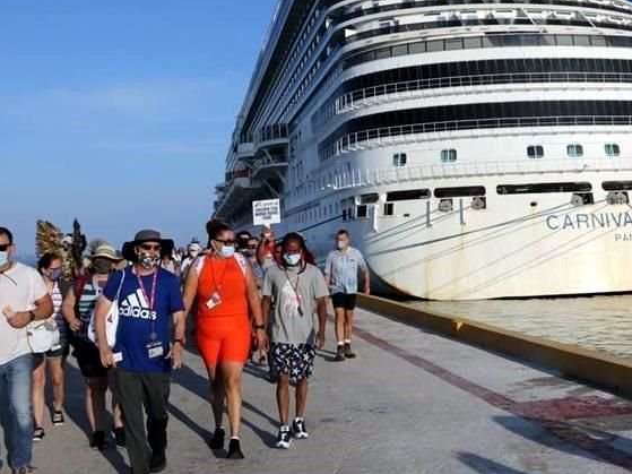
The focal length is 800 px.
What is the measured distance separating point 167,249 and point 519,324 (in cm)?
935

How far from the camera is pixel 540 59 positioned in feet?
75.6

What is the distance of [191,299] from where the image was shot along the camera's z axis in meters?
6.28

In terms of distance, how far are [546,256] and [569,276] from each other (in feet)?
2.83

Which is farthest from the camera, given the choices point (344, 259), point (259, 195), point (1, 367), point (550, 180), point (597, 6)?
point (259, 195)

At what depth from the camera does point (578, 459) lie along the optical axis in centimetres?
545

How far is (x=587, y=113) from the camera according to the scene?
74.2 feet

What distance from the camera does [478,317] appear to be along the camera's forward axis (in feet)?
63.1

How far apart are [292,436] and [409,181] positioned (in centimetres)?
1713

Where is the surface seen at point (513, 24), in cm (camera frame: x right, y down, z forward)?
(727, -781, 2869)

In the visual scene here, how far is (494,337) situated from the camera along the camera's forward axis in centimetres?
1070

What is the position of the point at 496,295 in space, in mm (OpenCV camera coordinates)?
(5087, 1645, 22414)

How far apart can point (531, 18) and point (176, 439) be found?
25588mm

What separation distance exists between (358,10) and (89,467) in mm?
27549

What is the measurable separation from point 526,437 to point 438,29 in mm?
23945

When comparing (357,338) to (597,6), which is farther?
(597,6)

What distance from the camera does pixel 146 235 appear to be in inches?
222

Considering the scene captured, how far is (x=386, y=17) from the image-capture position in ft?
97.4

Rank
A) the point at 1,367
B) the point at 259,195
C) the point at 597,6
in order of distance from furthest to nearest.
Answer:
1. the point at 259,195
2. the point at 597,6
3. the point at 1,367

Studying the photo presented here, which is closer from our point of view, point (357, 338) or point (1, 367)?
point (1, 367)

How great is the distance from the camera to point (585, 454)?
5580 millimetres

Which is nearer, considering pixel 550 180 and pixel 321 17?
pixel 550 180

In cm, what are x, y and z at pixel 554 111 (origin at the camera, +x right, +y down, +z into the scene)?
(686, -361, 2255)
